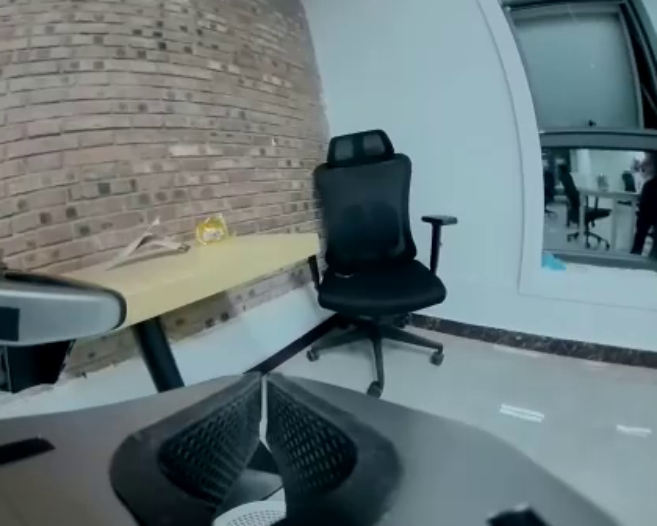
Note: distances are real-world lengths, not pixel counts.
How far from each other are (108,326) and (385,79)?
1600 millimetres

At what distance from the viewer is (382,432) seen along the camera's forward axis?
61mm

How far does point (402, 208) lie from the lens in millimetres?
1261

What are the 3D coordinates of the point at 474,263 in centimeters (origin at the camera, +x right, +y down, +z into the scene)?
(77.4, 0.7, 121.4)

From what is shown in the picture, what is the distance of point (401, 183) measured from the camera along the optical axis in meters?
1.25

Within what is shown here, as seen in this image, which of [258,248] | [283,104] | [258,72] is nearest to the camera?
[258,248]

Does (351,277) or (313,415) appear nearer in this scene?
(313,415)

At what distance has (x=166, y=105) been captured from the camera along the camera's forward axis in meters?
0.65

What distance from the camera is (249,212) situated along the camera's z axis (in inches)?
40.07

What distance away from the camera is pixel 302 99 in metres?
1.25

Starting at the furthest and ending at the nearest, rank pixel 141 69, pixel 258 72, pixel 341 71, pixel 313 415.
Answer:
pixel 341 71 → pixel 258 72 → pixel 141 69 → pixel 313 415

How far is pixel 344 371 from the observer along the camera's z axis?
1126 mm

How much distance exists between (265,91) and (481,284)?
1.50 meters

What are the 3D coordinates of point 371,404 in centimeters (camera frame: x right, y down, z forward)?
(1.7, 5.1, 8.1)

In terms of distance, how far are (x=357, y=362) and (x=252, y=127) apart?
1.27m

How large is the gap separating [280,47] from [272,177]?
0.84 meters

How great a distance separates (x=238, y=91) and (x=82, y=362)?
130.3 centimetres

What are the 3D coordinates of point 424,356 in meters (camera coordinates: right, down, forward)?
(0.509, 0.472, 1.193)

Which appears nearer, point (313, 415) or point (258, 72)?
point (313, 415)

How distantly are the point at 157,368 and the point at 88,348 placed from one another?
36.9 centimetres

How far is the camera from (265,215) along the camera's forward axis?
1.10 metres

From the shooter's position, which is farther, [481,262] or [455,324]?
[455,324]

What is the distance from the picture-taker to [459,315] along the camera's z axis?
4.319ft
